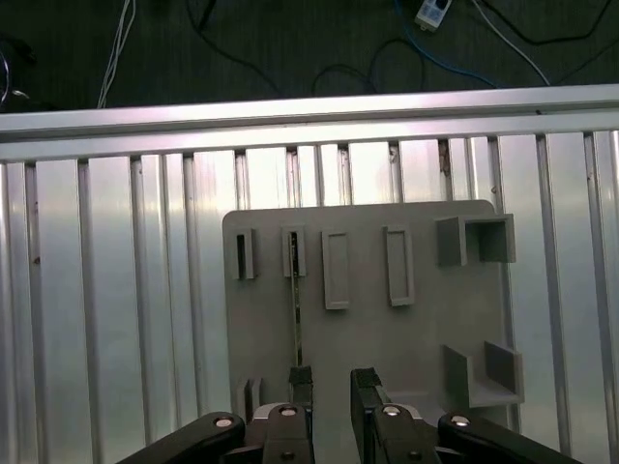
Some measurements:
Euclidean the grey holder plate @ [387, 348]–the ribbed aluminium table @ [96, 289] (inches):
8.8
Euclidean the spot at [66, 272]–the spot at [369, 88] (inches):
41.0
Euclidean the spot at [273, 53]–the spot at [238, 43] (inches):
4.3
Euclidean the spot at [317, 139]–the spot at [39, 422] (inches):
11.7
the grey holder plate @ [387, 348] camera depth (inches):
11.2
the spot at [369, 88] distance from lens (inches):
44.9
